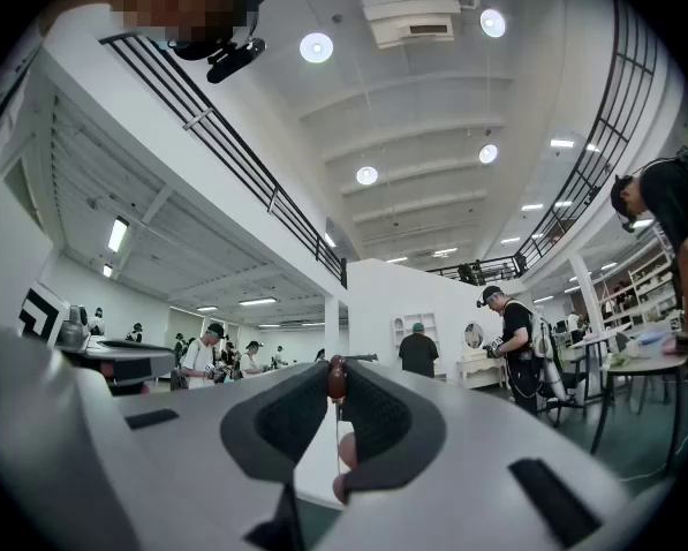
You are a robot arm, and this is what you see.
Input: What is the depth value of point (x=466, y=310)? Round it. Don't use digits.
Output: three hundred eighty-one centimetres
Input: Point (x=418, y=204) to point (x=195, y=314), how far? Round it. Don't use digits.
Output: one thousand four centimetres
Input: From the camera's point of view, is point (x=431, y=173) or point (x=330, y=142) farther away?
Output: point (x=431, y=173)
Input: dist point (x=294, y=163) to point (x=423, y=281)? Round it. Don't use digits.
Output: four hundred forty-one centimetres
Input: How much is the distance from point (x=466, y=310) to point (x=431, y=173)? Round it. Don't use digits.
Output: four hundred eighty-two centimetres
